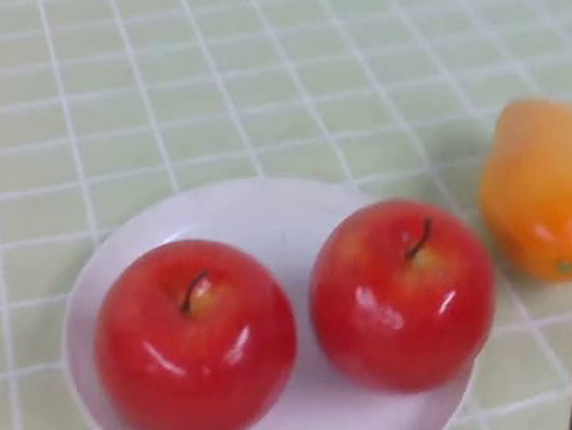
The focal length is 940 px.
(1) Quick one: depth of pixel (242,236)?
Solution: Approximately 19.2 inches.
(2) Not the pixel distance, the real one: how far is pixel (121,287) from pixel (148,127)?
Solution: Approximately 7.9 inches.
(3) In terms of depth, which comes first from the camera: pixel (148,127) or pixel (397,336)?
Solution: Pixel (397,336).
